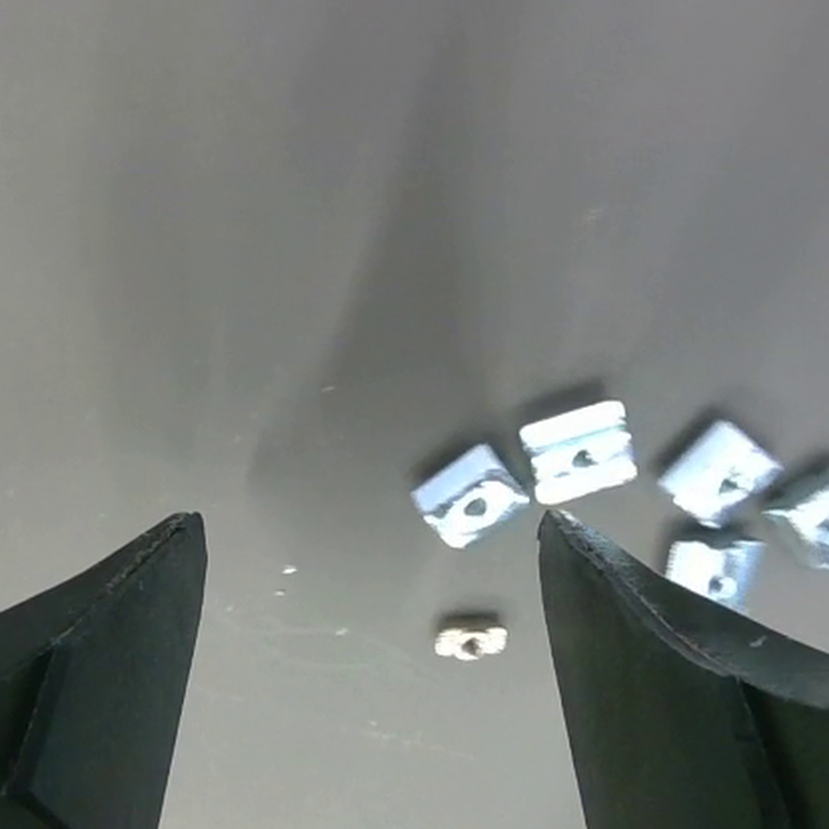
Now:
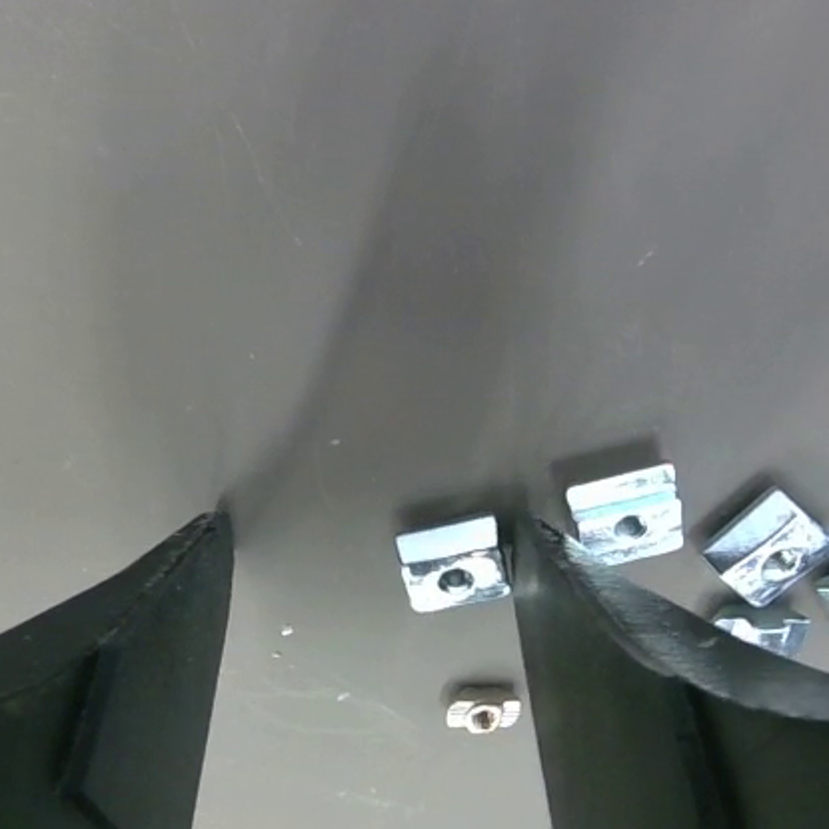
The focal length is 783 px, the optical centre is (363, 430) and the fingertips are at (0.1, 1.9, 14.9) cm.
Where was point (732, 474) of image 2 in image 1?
[681, 409]
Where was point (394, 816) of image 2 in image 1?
[394, 747]
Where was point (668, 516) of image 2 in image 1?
[621, 449]
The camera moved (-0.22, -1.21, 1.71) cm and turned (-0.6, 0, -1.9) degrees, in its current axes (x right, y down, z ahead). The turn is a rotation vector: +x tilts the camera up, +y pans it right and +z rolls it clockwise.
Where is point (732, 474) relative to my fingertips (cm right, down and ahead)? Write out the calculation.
In image 1: (681, 409)
Lens distortion: small
Corrected for the turn = (681, 409) rotated by (0.6, 0, 1.9) degrees = (682, 411)
Parallax in y = 411 - 474 = -63 px
Pixels from centre = 411 - 430 = -19 px
Depth = (focal length * move down - pixels from centre * move ahead) / parallax = (783 * (-1.21) - (-19) * 1.71) / (-63) = (-947.43 - (-32.49)) / (-63) = -914.94 / (-63) = 14.5 cm
Right of the camera = (x - centre x) * depth / focal length = (732 - 363) * 14.5 / 783 = 6.8 cm
Down from the camera = (y - centre y) * depth / focal length = (474 - 430) * 14.5 / 783 = 0.8 cm
From the fingertips = (right, down, depth) - fingertips = (6.8, 0.8, 14.5) - (0.1, 1.9, 14.9) = (6.7, -1.1, -0.4) cm
If I closed now, would that point be between the fingertips? no
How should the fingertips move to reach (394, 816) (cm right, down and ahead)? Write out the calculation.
In image 1: (394, 747)
Lens distortion: small
Corrected for the turn = (394, 747) rotated by (0.6, 0, 1.9) degrees = (384, 738)
Parallax in y = 738 - 816 = -78 px
Pixels from centre = 738 - 430 = 308 px
Depth = (focal length * move down - pixels from centre * move ahead) / parallax = (783 * (-1.21) - 308 * 1.71) / (-78) = (-947.43 - 526.68) / (-78) = -1474.11 / (-78) = 18.9 cm
Right of the camera = (x - centre x) * depth / focal length = (394 - 363) * 18.9 / 783 = 0.7 cm
Down from the camera = (y - centre y) * depth / focal length = (816 - 430) * 18.9 / 783 = 9.3 cm
From the fingertips = (right, down, depth) - fingertips = (0.7, 9.3, 18.9) - (0.1, 1.9, 14.9) = (0.6, 7.4, 4.0) cm
If I closed now, would that point be between the fingertips? no
